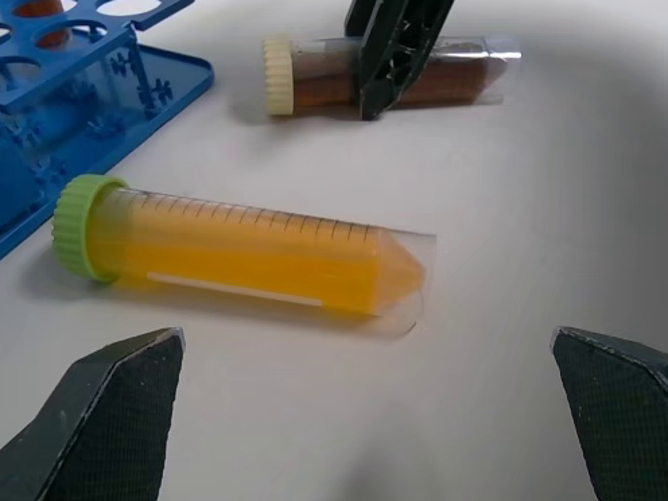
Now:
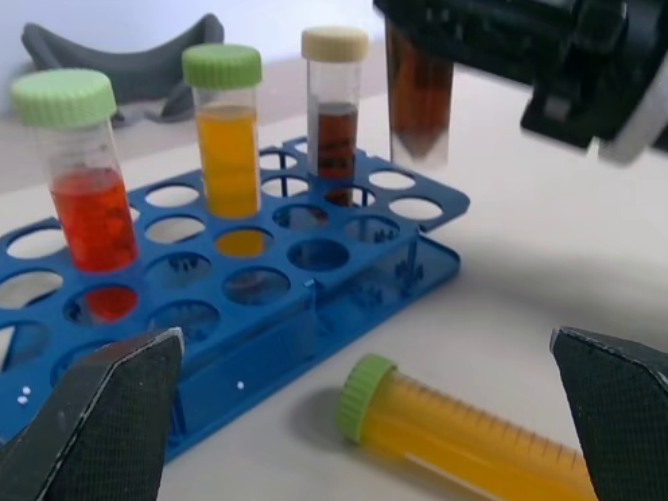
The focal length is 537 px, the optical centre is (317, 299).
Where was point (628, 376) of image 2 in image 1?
on the gripper
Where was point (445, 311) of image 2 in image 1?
[200, 125]
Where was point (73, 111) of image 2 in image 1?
out of view
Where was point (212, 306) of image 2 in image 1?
out of view
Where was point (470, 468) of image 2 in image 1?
[215, 267]
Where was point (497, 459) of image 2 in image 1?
[240, 249]
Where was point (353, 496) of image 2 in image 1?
[102, 337]
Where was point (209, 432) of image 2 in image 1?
out of view
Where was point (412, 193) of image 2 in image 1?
out of view
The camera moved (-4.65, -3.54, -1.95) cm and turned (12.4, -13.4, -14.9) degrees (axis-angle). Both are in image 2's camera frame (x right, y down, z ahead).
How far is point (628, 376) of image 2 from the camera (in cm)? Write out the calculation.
In image 1: it moves with the camera, so can't triangulate
Depth by eye ≈ 7.9 cm
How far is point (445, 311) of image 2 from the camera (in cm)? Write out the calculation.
In image 1: (200, 125)
Lens distortion: small
Without the rotation = (200, 125) rotated by (-12.4, 13.4, 14.9) degrees = (360, 241)
Parallax in x = 360 - 445 = -85 px
Pixels from centre = 360 - 317 = 43 px
Depth = (focal length × move right - pixels from centre × move ahead) / parallax = (537 × (-4.65) - 43 × (-1.95)) / (-85) = (-2497.05 - (-83.85)) / (-85) = -2413.2 / (-85) = 28.4 cm
